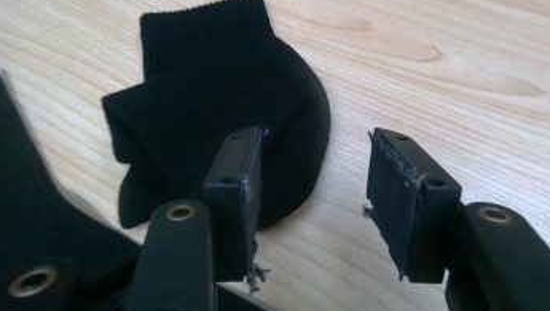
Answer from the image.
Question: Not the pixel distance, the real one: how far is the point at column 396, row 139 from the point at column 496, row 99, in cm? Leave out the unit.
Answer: 11.0

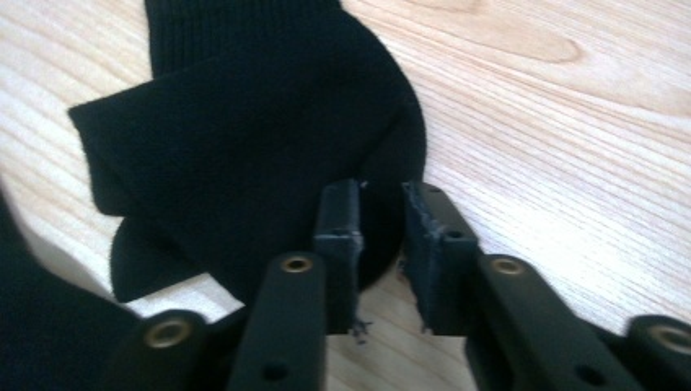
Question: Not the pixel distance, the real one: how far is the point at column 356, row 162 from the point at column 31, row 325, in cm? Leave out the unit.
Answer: 10.7

